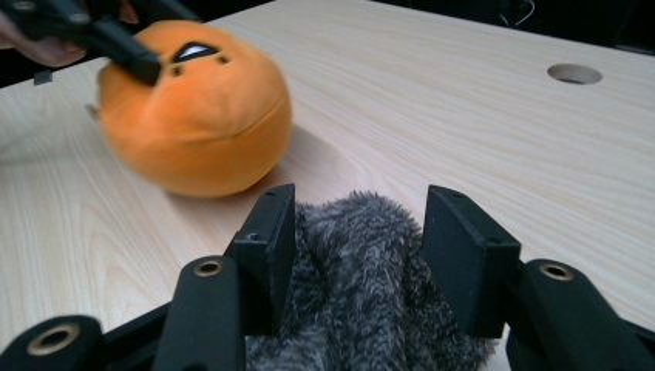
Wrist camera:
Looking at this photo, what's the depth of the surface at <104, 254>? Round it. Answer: 0.23 m
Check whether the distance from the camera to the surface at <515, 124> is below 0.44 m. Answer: Yes
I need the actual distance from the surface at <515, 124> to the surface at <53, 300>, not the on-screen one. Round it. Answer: 0.36 m
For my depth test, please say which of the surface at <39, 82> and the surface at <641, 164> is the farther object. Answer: The surface at <39, 82>
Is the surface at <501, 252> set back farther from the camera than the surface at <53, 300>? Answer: No
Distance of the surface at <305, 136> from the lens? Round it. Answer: 0.30 m
